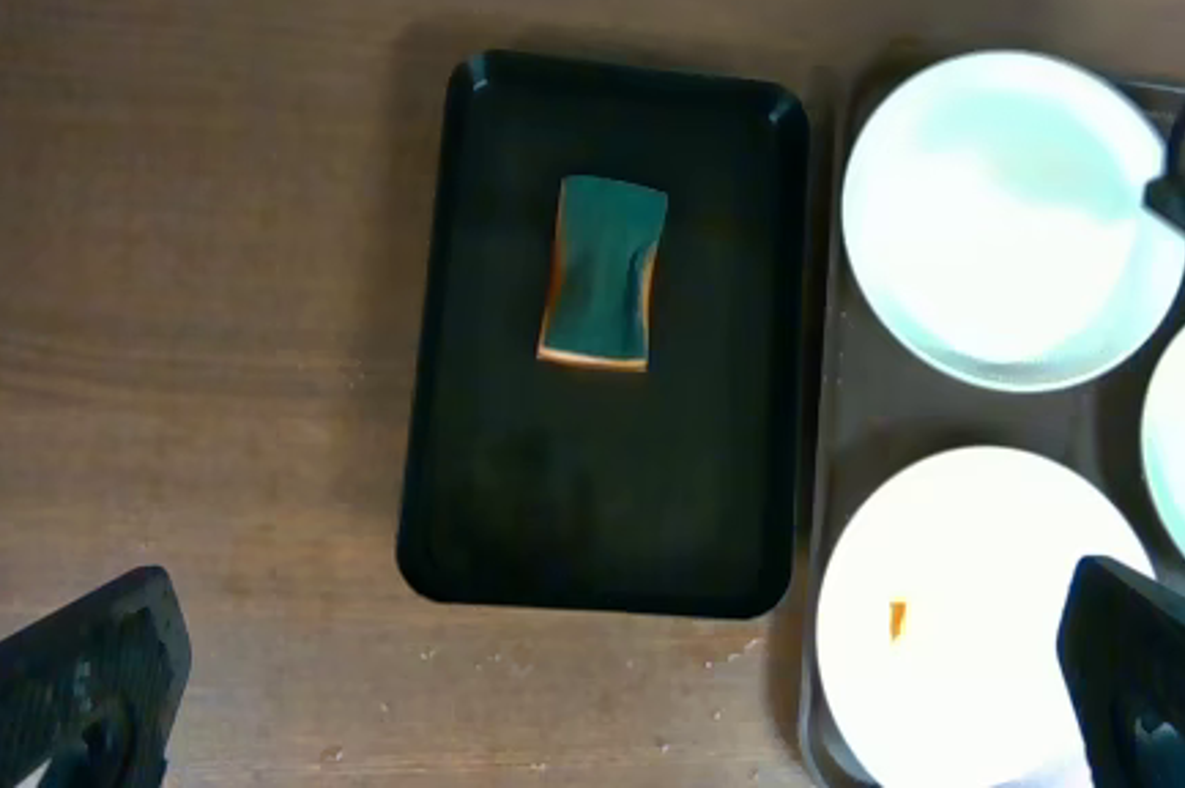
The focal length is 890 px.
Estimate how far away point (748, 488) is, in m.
0.47
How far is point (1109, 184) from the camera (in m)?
0.51
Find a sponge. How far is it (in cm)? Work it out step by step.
Position in the image: (611, 212)
Opposite edges: (591, 365), (613, 183)
Apparent size = √((613 - 591)² + (365 - 183)²) = 183 px
Physical size ≈ 9.5 cm
Depth = focal length · physical size / apparent size = 890 · 9.5 / 183 = 46.2 cm
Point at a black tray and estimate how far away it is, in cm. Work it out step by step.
Position in the image: (600, 491)
Opposite edges: (589, 605), (648, 72)
Apparent size = √((648 - 589)² + (605 - 72)²) = 536 px
Physical size ≈ 27.9 cm
Depth = focal length · physical size / apparent size = 890 · 27.9 / 536 = 46.3 cm
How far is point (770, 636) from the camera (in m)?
0.46
